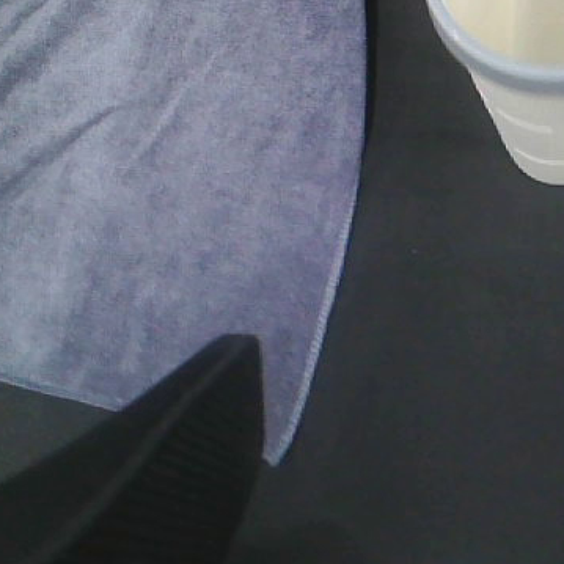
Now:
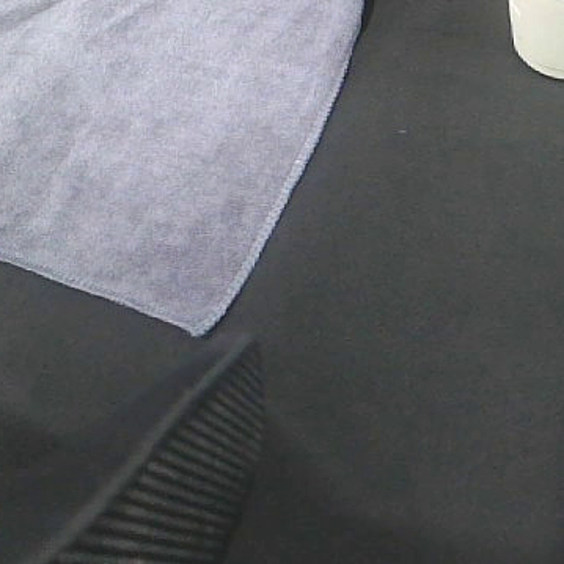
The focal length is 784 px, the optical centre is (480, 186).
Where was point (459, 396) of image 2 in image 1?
[488, 504]
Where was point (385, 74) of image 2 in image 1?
[394, 188]
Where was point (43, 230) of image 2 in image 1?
[132, 372]
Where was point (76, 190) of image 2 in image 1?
[149, 331]
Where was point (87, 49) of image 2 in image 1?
[125, 183]
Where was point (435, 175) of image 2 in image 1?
[450, 294]
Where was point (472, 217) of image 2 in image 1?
[484, 336]
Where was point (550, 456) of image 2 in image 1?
[562, 551]
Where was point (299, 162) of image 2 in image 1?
[329, 289]
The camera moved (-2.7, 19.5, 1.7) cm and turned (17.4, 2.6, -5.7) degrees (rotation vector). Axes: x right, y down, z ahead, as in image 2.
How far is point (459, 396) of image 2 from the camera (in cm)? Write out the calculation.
Match in image 1: (488, 504)
Lens distortion: small
With the camera's turn undone = (488, 504) rotated by (-17.4, -2.6, 5.7) degrees = (399, 829)
Parallax in y = 829 − 396 = 433 px
Pixels from centre = 829 − 186 = 643 px
Depth = (focal length × move down − pixels from centre × move ahead) ÷ parallax = (784 × 19.5 − 643 × 1.7) ÷ 433 = (15288 − 1093.1) ÷ 433 = 14194.9 ÷ 433 = 32.8 cm
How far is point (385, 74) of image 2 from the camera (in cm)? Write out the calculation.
Match in image 1: (394, 188)
Lens distortion: small
With the camera's turn undone = (394, 188) rotated by (-17.4, -2.6, 5.7) degrees = (341, 423)
Parallax in y = 423 − 74 = 349 px
Pixels from centre = 423 − 186 = 237 px
Depth = (focal length × move down − pixels from centre × move ahead) ÷ parallax = (784 × 19.5 − 237 × 1.7) ÷ 349 = (15288 − 402.9) ÷ 349 = 14885.1 ÷ 349 = 42.7 cm
